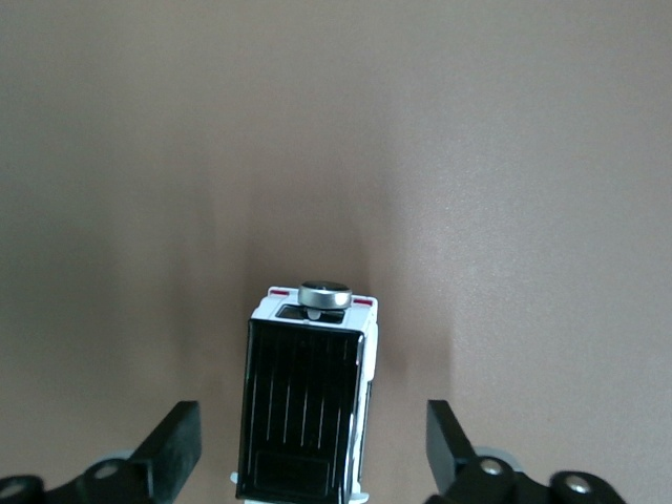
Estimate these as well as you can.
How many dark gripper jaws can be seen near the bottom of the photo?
Two gripper jaws can be seen.

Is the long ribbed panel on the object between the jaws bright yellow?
No, the ribbed panel is black.

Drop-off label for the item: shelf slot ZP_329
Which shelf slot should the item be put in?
It should go in shelf slot ZP_329.

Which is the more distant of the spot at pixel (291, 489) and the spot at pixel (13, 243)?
It's the spot at pixel (13, 243).

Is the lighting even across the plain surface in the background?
No, the surface has soft shadows and darker patches, with a lighter area on the right.

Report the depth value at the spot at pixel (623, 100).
It's 6.9 inches away.

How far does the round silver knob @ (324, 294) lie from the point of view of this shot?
Looks like 6.0 inches.

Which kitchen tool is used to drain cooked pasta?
A colander

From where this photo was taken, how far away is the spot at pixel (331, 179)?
It's roughly 7.5 inches from the lens.

